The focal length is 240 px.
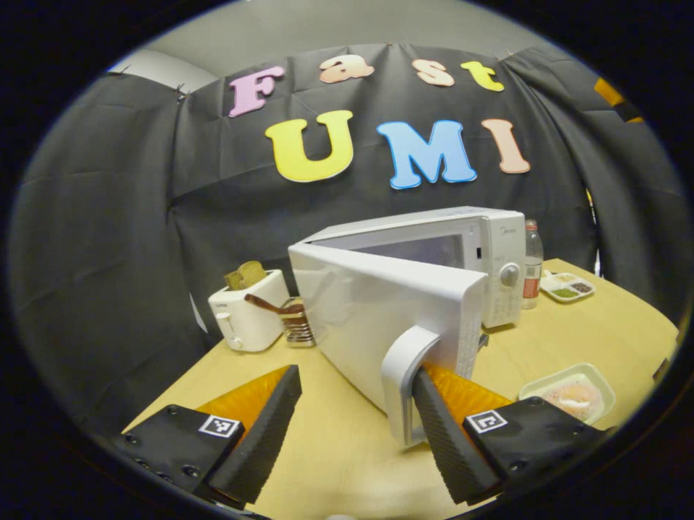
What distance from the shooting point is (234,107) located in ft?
2.50

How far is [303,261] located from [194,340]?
814 mm

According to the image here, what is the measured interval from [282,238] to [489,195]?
2.723 feet

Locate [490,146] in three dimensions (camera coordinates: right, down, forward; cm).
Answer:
(60.1, -54.9, 72.2)

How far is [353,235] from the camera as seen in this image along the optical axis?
39.8cm

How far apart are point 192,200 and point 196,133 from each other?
40.3cm

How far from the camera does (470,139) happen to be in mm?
729

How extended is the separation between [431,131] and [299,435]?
3.583 ft

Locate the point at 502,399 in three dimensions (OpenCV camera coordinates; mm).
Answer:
(75, 76, 72)

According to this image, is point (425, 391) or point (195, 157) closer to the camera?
point (425, 391)

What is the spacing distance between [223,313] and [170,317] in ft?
1.52

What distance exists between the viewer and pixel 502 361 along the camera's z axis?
31.0 cm

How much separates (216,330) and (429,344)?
1.02 metres

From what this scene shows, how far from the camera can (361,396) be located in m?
0.33

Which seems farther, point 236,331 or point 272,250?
point 272,250

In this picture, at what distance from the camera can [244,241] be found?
2.675 feet

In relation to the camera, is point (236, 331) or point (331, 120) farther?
point (331, 120)

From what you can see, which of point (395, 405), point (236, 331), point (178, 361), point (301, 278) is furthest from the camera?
point (178, 361)

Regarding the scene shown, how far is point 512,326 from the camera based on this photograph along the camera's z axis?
39.9cm

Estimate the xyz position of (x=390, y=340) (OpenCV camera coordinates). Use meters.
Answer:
(0.036, 0.077, 0.182)

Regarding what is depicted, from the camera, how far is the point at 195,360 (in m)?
0.74

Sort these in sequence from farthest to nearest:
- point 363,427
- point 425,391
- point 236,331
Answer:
point 236,331, point 363,427, point 425,391

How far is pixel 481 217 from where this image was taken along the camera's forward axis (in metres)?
0.35
